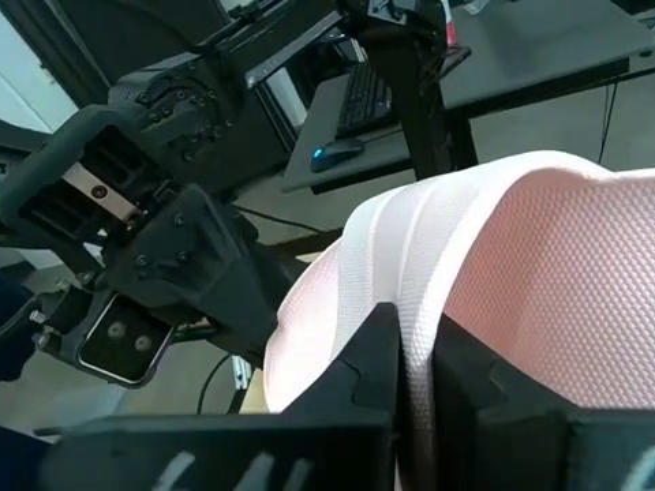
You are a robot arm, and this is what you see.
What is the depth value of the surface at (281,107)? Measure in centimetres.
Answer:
324.1
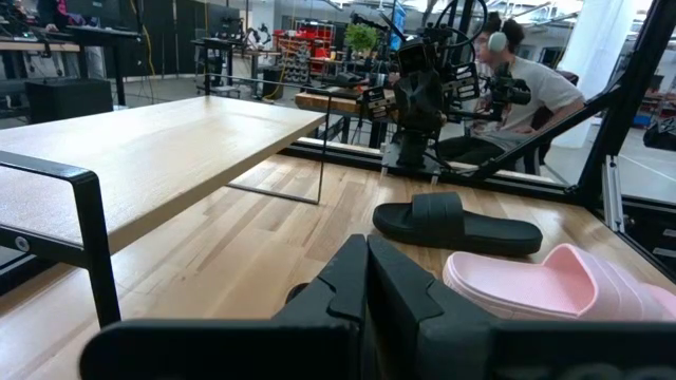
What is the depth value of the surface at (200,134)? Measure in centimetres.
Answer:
33.0
